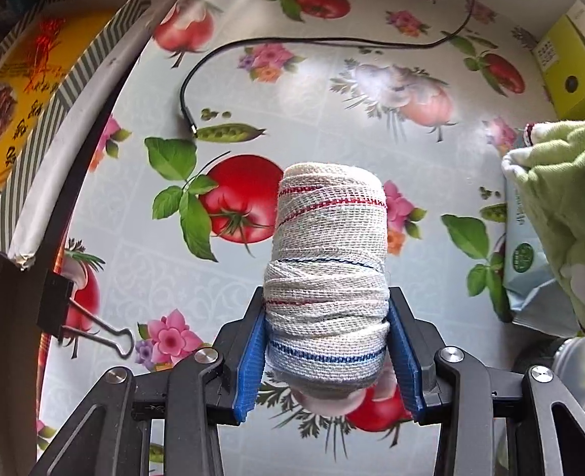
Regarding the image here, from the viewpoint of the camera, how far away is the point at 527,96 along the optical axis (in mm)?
279

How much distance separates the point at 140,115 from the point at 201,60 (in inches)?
2.95

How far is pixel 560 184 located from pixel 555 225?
2.6cm

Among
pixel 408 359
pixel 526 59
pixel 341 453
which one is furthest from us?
pixel 526 59

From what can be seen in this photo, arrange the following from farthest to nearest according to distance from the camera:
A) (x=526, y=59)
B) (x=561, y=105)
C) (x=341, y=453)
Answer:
(x=526, y=59) → (x=561, y=105) → (x=341, y=453)

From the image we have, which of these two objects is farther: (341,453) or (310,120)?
(310,120)

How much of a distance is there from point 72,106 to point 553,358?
0.482 m

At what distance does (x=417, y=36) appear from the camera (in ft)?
0.924

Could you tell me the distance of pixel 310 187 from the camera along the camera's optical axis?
0.332 ft

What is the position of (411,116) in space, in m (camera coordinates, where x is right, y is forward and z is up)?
(0.106, 0.250, 0.109)

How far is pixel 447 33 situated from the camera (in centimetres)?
29.1

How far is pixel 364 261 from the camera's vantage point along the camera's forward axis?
99 millimetres

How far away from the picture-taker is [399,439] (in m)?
0.186

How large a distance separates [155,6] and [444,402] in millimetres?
443

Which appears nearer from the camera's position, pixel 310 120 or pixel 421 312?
pixel 421 312

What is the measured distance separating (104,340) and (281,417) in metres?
0.138

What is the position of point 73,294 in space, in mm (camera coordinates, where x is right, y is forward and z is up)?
(-172, 196, -46)

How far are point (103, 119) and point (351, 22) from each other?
0.925 ft

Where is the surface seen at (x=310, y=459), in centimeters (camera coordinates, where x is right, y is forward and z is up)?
(0.8, 18.1, -15.8)

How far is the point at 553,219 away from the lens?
9.4cm

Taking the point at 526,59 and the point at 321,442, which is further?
the point at 526,59

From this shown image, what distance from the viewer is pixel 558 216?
0.089m

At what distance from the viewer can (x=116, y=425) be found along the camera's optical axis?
0.055 metres
